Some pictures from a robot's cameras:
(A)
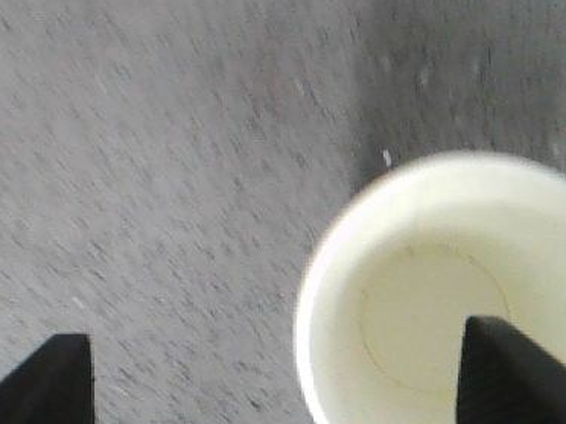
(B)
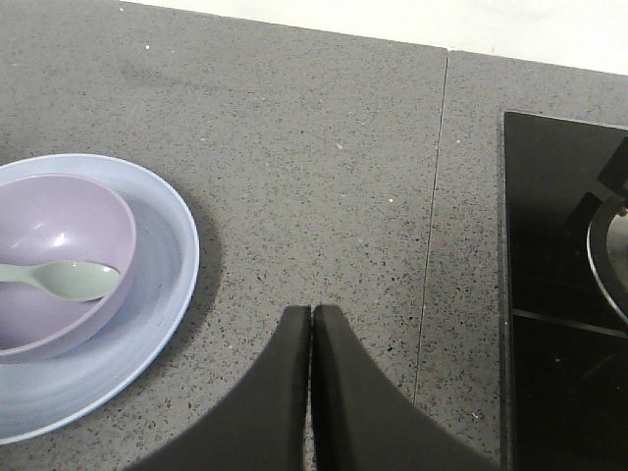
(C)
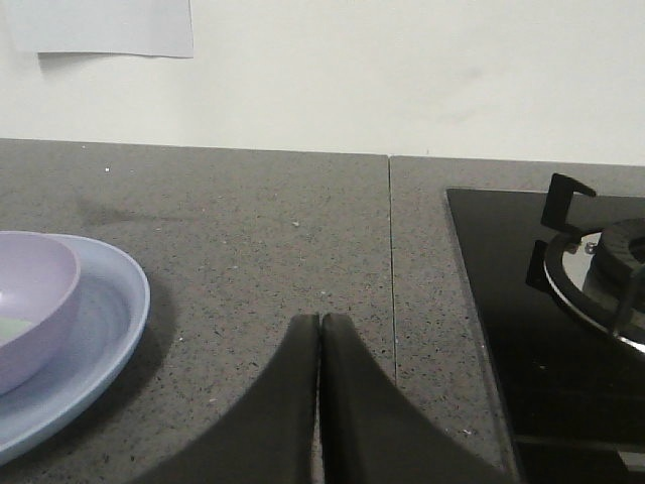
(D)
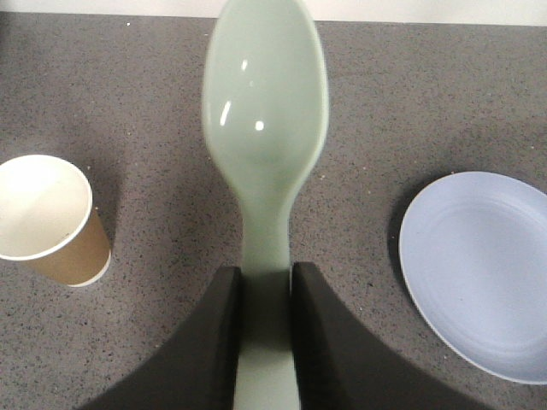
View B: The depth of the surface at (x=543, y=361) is 13.0 inches.
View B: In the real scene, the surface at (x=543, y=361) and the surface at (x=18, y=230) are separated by 15.2 inches, point to point.
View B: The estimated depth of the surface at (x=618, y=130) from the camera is 19.0 inches.
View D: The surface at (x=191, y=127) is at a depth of 20.9 inches.
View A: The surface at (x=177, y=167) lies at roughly 12.9 inches from the camera.
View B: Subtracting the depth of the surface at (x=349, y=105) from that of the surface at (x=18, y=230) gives -5.6 inches.
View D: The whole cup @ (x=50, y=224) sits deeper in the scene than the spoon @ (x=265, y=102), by 9.9 inches.
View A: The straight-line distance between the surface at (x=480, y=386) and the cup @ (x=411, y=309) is 6.5 inches.
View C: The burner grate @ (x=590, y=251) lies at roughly 16.5 inches from the camera.
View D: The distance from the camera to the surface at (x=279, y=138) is 5.7 inches.
